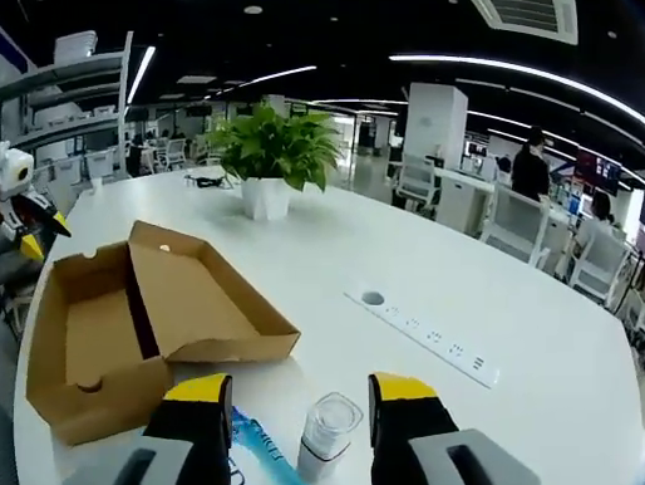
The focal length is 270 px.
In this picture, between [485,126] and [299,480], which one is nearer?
[299,480]

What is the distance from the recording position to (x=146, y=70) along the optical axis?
12.390 feet

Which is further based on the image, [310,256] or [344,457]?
[310,256]

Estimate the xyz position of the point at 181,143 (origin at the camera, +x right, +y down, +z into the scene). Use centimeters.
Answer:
(-304.2, -223.8, 495.5)

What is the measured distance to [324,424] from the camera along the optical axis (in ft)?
0.41

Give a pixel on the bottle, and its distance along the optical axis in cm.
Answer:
(330, 431), 12.2 cm

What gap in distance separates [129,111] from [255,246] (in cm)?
720.5

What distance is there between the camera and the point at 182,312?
268 mm

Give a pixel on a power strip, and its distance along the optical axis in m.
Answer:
[424,334], 0.369 m

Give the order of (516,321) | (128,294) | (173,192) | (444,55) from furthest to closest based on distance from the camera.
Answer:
(444,55) > (173,192) > (516,321) > (128,294)

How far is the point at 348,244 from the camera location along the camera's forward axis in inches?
25.67

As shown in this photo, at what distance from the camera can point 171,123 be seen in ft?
18.38

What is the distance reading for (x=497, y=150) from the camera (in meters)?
5.16

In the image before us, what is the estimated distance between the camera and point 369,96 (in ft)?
18.60

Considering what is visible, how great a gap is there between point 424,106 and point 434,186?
320.3cm

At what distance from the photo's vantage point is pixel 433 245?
70.8 centimetres

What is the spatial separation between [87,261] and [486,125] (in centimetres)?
726.1

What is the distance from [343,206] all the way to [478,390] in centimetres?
78.5

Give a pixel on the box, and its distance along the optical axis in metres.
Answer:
[104, 334], 0.272 metres

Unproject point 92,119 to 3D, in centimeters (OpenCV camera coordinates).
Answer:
(-185.5, -107.9, 138.4)
